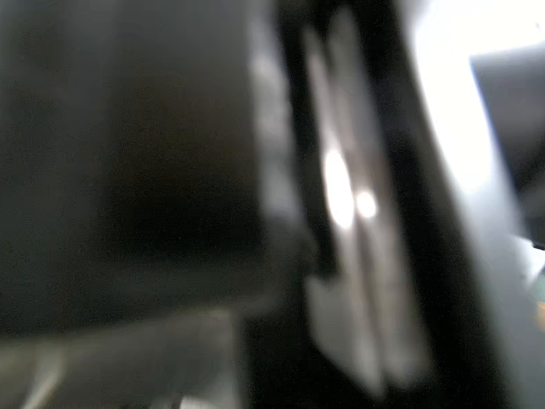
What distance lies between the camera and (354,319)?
0.047 meters

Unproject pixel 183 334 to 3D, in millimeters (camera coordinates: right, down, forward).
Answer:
(-13, 17, 34)

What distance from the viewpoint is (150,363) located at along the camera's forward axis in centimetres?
4.2

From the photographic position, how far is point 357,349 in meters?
0.049

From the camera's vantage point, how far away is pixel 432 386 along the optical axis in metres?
0.047

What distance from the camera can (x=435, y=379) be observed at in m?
0.046

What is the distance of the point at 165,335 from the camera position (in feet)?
0.109

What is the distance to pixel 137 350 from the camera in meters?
0.036

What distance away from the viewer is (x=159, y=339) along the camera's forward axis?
0.110 ft

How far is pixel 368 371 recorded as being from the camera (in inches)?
1.97

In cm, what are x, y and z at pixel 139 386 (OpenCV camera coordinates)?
(-2.6, 3.3, 4.6)

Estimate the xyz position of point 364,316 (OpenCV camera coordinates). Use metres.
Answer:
(0.019, 0.021, 0.047)
